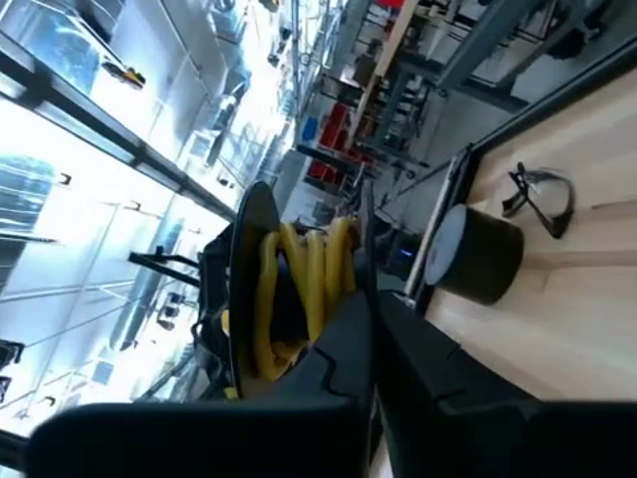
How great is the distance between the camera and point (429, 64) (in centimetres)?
203.0

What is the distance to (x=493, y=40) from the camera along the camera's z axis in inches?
63.11

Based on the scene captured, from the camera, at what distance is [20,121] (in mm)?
2450

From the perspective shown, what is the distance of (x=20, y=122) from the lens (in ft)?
8.049

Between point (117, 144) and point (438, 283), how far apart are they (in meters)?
3.299

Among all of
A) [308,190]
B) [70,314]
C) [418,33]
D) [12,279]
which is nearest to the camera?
[418,33]

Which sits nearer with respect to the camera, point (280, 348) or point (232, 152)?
point (280, 348)

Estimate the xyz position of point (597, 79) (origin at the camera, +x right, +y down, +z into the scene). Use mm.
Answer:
(289, -166, 429)

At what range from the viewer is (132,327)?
4706mm

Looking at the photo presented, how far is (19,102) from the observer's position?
2313 millimetres

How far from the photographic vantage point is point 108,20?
284.2 cm

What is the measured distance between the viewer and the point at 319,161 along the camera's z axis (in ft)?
16.086

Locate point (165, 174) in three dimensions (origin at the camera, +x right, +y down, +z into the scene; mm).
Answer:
(-1428, -602, 4069)

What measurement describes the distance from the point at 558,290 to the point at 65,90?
9.376ft

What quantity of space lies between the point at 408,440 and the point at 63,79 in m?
2.952

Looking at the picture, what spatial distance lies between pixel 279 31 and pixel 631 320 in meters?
5.283

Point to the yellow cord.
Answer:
[316, 290]

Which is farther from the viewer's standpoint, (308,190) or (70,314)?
(308,190)
